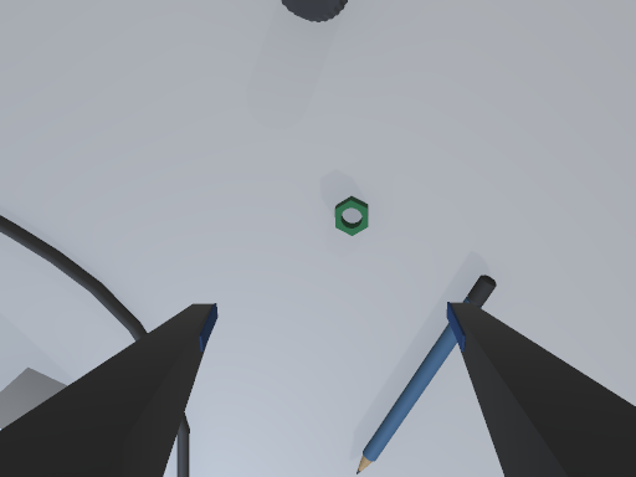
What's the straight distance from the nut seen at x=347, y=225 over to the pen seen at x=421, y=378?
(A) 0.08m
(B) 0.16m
(A)
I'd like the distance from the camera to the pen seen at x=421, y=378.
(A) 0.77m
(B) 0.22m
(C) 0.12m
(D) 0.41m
(B)
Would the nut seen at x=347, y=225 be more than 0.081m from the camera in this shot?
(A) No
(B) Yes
(B)
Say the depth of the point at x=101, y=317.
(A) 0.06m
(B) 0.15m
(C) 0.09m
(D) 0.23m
(D)
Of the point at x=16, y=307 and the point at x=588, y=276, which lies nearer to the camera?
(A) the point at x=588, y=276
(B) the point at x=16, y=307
(A)
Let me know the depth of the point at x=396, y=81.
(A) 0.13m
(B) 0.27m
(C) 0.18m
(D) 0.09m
(C)
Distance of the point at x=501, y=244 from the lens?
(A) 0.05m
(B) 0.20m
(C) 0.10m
(B)
